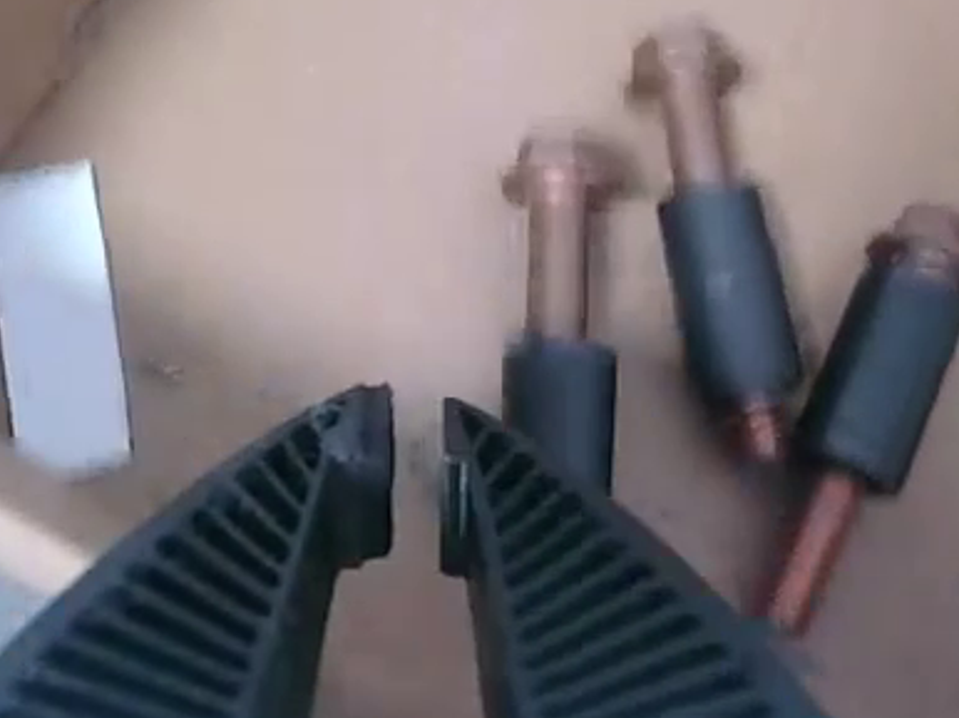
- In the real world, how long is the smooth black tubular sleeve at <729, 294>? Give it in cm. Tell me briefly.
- The longest side of the smooth black tubular sleeve at <729, 294> is approximately 3.5 cm.
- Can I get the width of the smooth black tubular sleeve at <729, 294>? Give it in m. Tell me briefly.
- Edge to edge, the smooth black tubular sleeve at <729, 294> spans 0.018 m.
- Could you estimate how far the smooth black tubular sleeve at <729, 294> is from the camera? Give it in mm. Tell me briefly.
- The distance from the camera to the smooth black tubular sleeve at <729, 294> is 178 mm.
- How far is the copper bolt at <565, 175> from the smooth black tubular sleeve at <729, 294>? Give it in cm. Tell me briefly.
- The copper bolt at <565, 175> and the smooth black tubular sleeve at <729, 294> are 3.4 cm apart.
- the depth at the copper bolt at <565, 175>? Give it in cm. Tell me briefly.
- In camera coordinates, the copper bolt at <565, 175> has a depth of 19.0 cm.
